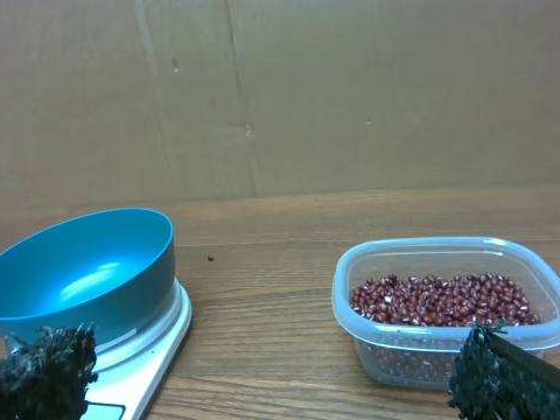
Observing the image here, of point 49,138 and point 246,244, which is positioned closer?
point 246,244

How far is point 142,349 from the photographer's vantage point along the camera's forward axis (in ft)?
1.041

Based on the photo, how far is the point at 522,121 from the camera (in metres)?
0.533

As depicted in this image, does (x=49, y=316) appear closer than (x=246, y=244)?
Yes

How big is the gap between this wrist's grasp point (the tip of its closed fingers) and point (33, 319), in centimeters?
23.2

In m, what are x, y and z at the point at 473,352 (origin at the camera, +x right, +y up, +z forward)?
(0.047, -0.035, 0.091)

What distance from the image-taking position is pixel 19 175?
71.0 cm

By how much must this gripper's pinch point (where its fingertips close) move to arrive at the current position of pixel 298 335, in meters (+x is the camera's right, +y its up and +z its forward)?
(0.017, -0.080, 0.252)

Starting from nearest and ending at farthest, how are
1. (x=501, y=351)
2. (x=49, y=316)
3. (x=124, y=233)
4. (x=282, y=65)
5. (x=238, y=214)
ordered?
(x=501, y=351) < (x=49, y=316) < (x=124, y=233) < (x=282, y=65) < (x=238, y=214)

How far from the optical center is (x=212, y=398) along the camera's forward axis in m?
0.297

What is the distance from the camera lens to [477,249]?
0.319m

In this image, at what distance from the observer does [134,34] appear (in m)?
0.568

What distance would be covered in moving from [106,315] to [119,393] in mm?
62

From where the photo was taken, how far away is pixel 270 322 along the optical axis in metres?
0.366

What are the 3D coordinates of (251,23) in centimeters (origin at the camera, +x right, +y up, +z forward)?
(-4.1, 26.6, 53.8)

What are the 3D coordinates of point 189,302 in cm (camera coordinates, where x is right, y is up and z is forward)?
(-9.0, -9.2, 37.6)

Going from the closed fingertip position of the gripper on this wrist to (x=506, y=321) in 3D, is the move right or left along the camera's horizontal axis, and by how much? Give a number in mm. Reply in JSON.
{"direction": "right", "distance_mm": 164}

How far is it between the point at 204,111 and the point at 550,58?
49.2 cm

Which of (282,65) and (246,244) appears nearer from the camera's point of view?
(246,244)

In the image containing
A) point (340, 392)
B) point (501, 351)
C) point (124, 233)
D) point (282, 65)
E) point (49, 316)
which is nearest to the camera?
point (501, 351)

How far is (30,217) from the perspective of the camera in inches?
27.73

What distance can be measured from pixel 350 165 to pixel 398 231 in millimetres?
159

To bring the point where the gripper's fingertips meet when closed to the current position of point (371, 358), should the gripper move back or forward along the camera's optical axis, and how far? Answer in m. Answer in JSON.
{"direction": "forward", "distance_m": 0.175}

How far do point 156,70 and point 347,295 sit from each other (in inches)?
18.75

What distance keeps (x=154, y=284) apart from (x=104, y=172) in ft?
1.480

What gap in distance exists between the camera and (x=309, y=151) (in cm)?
60.4

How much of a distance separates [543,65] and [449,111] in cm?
12.5
